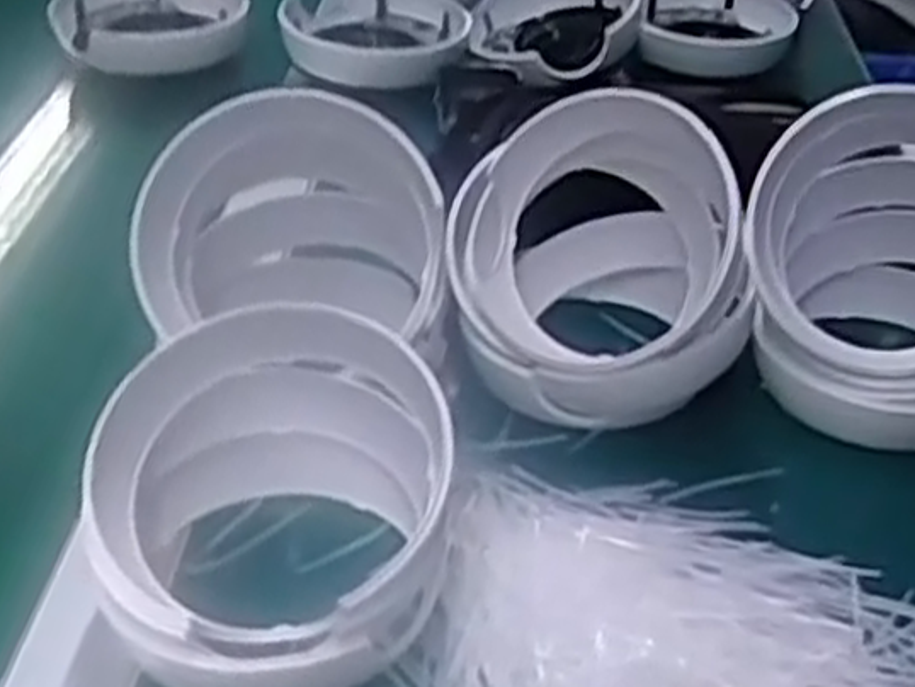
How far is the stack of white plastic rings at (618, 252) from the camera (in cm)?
58.0
